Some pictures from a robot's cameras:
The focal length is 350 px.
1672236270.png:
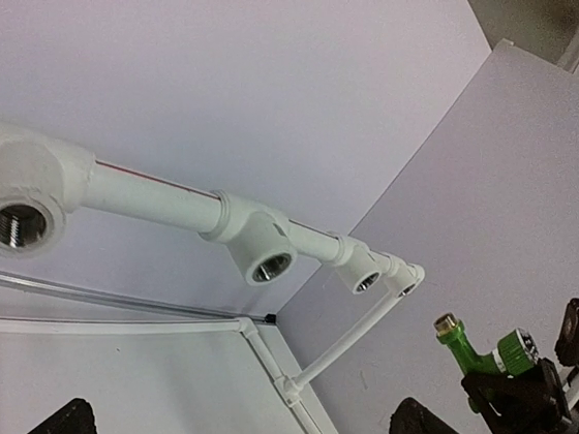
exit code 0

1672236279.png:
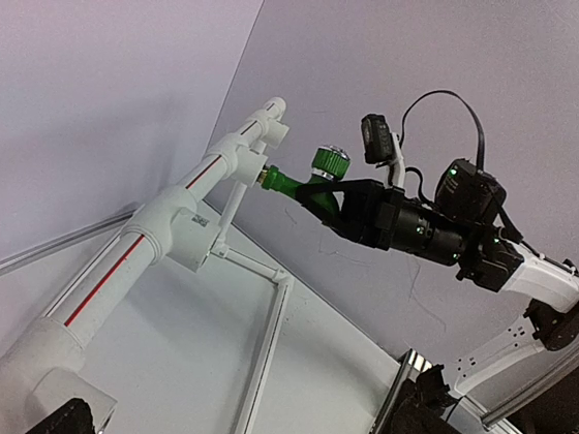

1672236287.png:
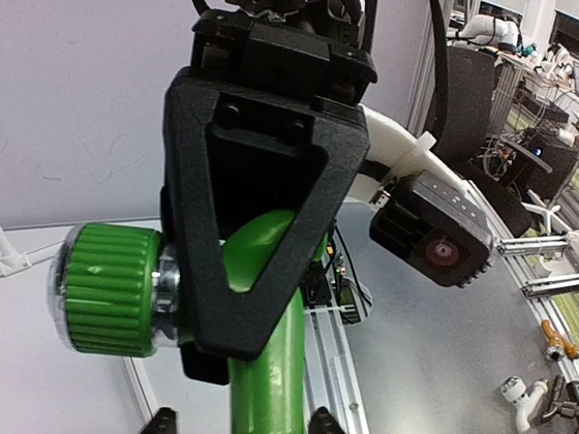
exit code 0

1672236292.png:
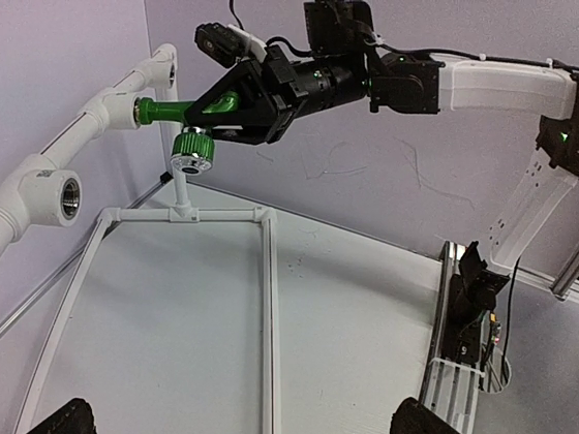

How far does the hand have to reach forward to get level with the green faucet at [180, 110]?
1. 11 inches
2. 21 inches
1.

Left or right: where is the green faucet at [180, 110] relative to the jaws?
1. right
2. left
2.

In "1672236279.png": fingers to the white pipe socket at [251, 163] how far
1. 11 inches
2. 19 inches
1.

